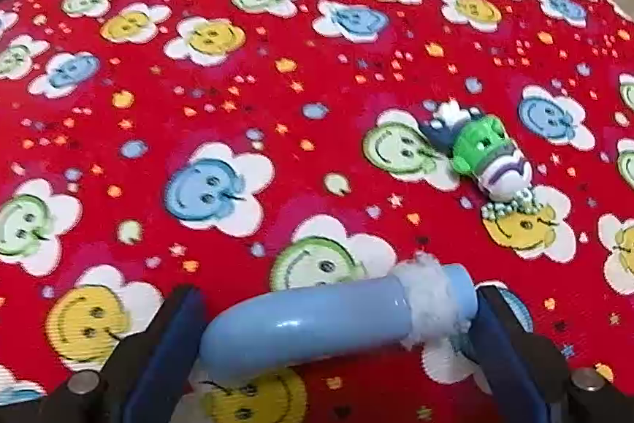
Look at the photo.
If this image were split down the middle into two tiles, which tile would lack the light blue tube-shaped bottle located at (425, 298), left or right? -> Left
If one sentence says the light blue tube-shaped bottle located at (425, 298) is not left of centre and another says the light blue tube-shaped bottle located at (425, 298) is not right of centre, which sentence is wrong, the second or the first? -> The second
